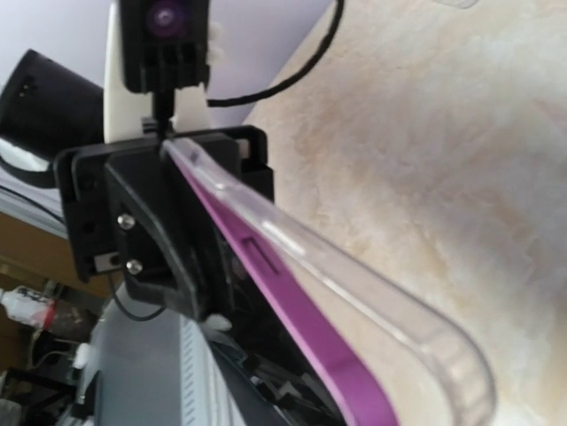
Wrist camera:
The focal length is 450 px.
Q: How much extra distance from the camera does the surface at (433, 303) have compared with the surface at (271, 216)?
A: ~14.9 centimeters
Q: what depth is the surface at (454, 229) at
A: ~26.5 centimeters
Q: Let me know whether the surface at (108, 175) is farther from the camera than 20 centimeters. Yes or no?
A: No
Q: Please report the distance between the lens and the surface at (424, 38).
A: ~37.1 centimeters
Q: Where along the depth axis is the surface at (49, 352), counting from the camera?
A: ~285.4 centimeters
